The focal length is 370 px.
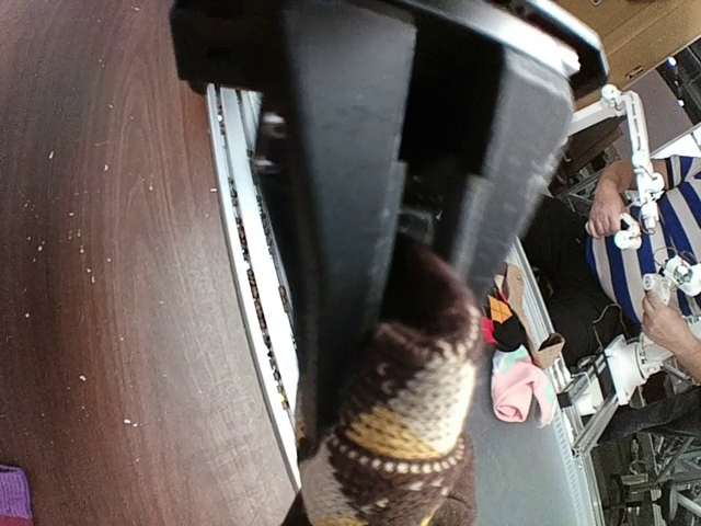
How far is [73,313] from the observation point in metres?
0.245

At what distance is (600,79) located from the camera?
0.073m

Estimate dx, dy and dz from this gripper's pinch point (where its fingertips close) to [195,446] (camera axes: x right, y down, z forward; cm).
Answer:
(-13.8, 9.0, 17.2)

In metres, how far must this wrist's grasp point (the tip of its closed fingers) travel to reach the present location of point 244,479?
0.243

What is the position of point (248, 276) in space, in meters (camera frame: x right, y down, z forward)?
(-0.110, 0.002, 0.355)

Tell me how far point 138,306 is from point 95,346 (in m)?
0.053

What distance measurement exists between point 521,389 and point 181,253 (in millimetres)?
456

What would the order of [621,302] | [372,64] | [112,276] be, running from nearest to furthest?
[372,64]
[112,276]
[621,302]

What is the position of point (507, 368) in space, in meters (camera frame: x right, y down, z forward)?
(0.210, 0.134, 0.486)

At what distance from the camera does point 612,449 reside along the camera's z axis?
2.492 metres

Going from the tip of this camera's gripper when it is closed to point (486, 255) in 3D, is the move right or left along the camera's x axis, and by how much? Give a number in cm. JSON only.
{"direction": "right", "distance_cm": 2.0}

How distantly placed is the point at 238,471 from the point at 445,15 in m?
0.332

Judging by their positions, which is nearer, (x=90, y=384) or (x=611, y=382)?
(x=90, y=384)

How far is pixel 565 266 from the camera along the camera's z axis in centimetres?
99.7

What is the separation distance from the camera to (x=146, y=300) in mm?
288

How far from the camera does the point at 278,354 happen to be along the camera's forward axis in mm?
342

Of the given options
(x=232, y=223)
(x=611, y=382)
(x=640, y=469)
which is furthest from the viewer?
(x=640, y=469)

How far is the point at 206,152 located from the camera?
37.9cm

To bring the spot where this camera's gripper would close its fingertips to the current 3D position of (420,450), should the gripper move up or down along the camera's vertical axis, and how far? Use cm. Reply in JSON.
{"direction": "up", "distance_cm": 2.6}

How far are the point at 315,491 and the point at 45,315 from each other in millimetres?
307

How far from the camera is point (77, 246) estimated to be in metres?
0.264

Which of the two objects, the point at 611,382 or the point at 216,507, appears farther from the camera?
the point at 611,382

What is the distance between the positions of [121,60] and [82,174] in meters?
0.189

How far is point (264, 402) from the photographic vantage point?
0.316m

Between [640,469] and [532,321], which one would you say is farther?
[640,469]

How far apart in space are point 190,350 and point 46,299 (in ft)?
0.453

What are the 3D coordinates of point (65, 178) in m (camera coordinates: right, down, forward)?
(-0.287, -0.094, 0.273)
